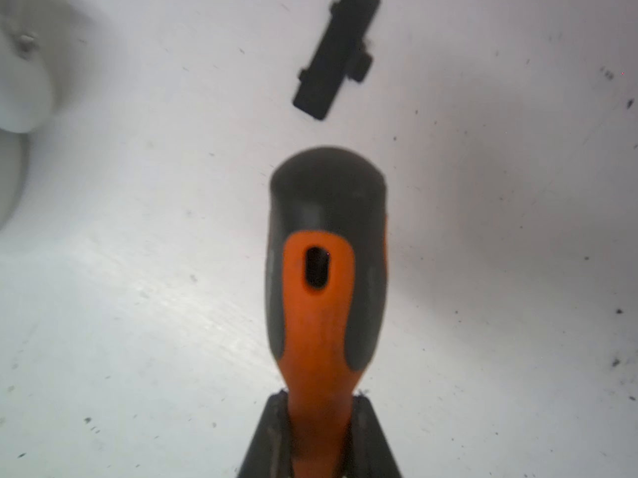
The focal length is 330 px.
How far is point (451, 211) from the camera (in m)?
0.17
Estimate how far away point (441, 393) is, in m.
0.17
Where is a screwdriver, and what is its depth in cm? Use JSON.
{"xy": [333, 284], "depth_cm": 6.1}
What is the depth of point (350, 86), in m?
0.16
